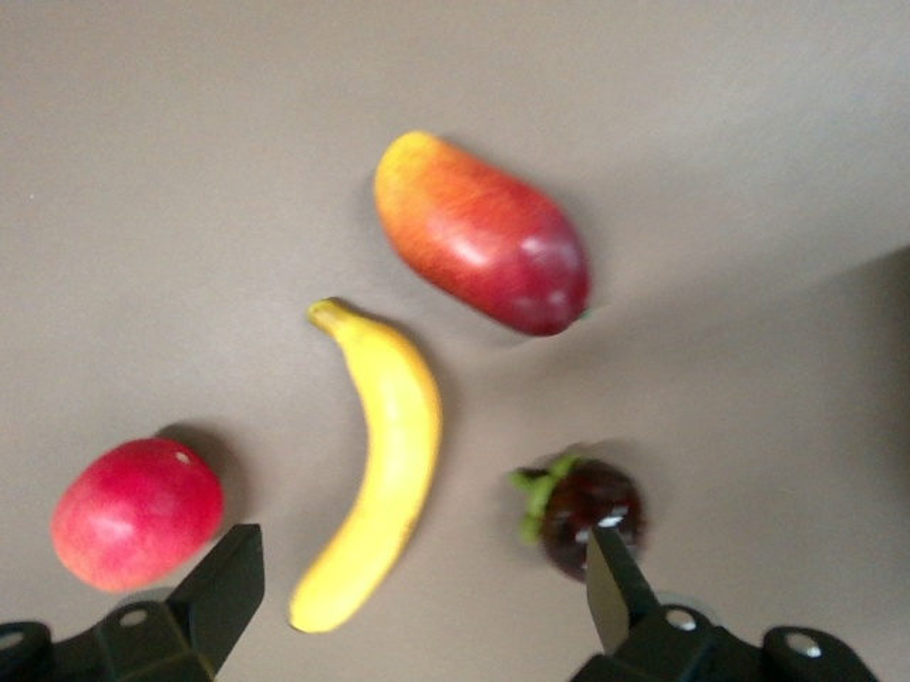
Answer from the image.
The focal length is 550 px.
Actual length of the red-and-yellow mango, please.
0.117 m.
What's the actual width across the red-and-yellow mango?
0.062 m.
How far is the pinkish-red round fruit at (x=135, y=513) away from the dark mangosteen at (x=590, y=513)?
0.223 m.
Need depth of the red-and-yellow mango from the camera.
0.243 m.
